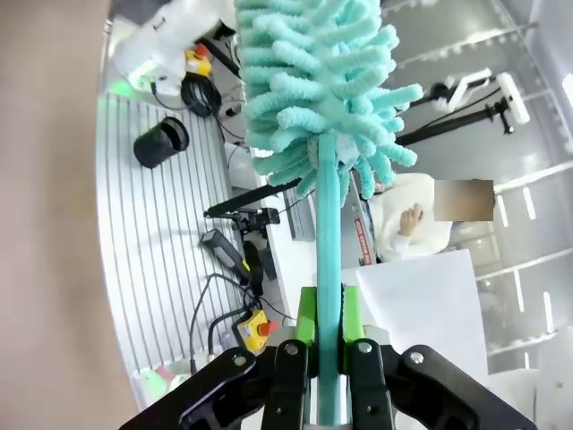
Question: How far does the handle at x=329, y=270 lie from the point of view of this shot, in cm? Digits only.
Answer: 12.6

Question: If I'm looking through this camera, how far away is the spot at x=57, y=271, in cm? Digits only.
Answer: 32.4

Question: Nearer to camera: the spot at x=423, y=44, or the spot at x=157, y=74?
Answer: spot at x=157, y=74

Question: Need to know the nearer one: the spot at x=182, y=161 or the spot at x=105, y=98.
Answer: spot at x=105, y=98

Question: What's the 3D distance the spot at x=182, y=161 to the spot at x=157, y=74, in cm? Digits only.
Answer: 22.8

